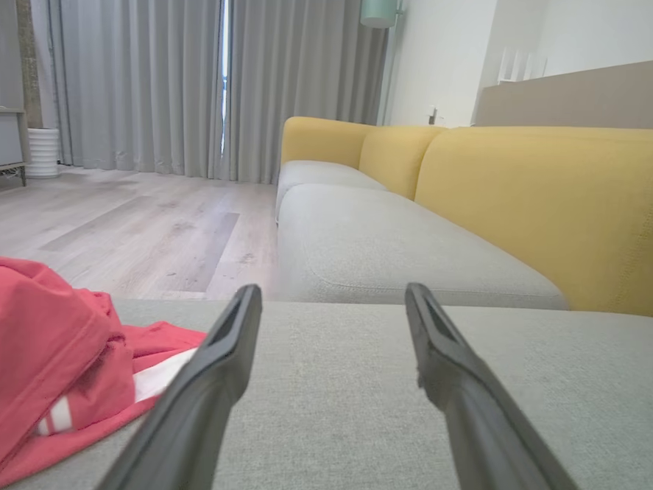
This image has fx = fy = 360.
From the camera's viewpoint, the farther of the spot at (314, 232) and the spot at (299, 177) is the spot at (299, 177).
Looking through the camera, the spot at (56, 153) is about 270.2 cm away.
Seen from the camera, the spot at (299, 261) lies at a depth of 75.6 cm.
